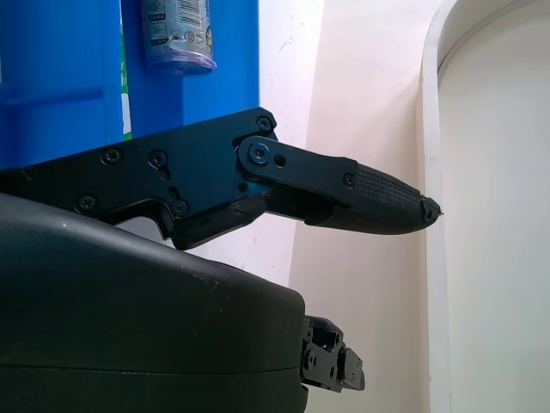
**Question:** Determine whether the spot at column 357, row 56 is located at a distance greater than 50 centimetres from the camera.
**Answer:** Yep.

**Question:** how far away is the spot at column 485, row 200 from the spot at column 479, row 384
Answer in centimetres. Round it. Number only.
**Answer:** 36

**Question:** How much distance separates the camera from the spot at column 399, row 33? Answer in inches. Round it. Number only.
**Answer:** 32

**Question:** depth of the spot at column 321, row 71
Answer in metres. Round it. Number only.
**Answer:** 0.84

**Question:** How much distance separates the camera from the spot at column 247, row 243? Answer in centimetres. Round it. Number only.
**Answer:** 40

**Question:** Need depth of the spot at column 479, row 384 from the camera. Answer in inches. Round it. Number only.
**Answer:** 25

